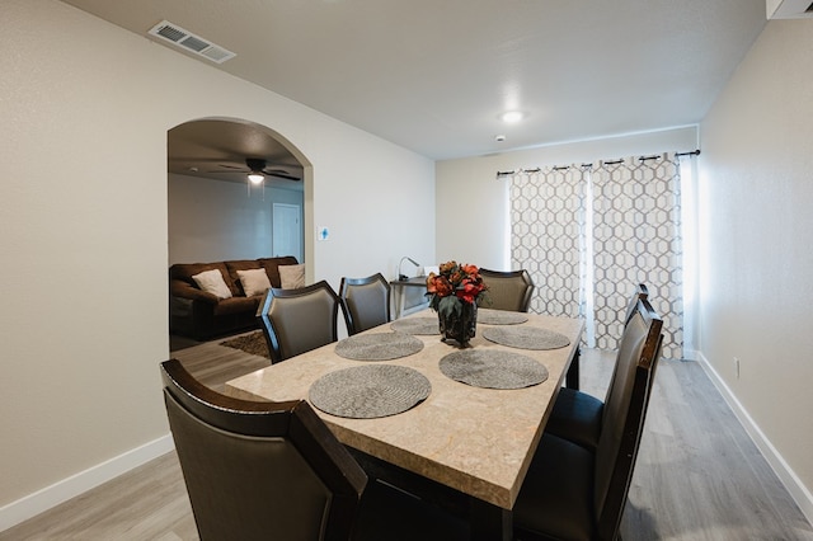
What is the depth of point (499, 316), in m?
2.152
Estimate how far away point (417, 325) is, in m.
2.002
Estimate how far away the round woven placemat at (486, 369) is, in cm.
130.0
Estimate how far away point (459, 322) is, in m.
1.600
